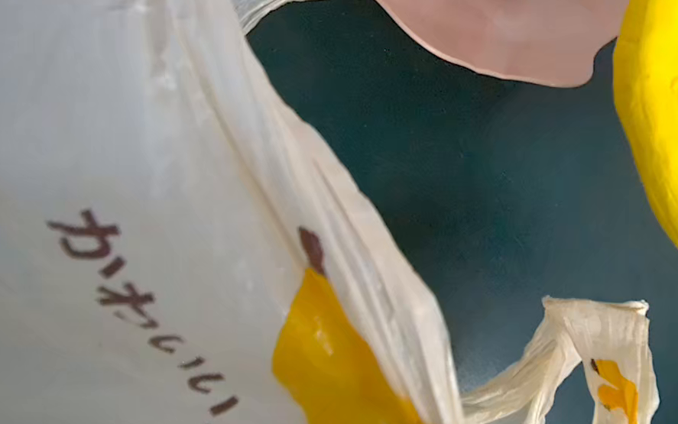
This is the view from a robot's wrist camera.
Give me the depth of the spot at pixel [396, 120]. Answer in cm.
31.2 cm
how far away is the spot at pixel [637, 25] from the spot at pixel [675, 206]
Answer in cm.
6.9 cm
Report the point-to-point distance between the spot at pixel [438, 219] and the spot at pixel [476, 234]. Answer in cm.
2.8 cm
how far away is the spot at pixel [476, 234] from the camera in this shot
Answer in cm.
31.8 cm
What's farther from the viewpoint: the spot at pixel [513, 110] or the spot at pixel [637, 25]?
the spot at pixel [513, 110]
